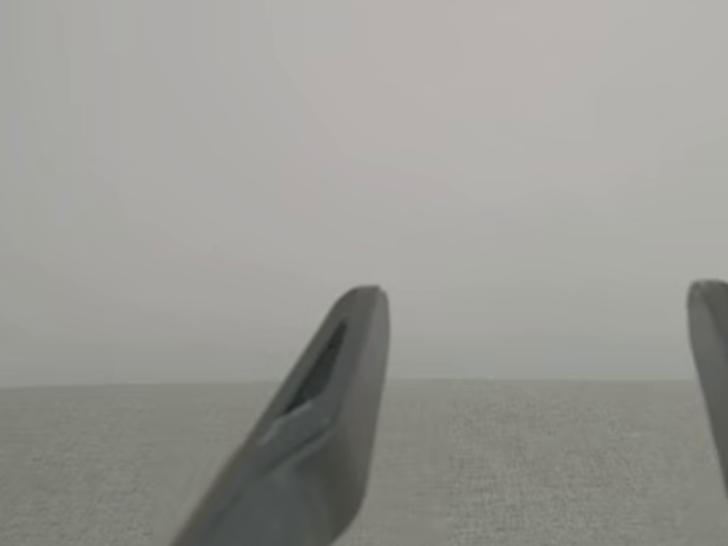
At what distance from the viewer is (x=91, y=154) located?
22.62 inches

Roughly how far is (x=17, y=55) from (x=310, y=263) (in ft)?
0.784

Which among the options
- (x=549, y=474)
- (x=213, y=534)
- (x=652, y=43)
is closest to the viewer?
(x=213, y=534)

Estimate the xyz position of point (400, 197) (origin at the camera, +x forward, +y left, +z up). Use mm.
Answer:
(580, -28, 57)

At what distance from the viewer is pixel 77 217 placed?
23.36 inches

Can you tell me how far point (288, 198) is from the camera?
582 mm

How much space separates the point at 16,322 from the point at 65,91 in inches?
7.10

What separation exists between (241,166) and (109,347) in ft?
0.575

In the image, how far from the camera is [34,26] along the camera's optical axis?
541 mm

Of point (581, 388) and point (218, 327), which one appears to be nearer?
point (581, 388)

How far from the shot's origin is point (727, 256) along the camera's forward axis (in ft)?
1.937

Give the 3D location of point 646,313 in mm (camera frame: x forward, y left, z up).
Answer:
(613, -236, -37)

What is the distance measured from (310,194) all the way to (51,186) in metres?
0.176

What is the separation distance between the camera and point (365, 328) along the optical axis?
0.099 m

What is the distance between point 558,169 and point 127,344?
0.352m

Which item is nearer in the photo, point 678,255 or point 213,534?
point 213,534

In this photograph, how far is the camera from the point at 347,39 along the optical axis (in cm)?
53.4

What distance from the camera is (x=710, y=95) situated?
1.762 ft

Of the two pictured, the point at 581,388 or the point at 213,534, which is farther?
the point at 581,388

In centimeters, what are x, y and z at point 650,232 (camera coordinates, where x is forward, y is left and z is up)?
(58.5, -23.1, 3.1)

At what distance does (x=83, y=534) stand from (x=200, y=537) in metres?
0.324

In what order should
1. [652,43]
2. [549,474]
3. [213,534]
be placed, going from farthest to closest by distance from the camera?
1. [652,43]
2. [549,474]
3. [213,534]

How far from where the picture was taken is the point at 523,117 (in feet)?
1.809
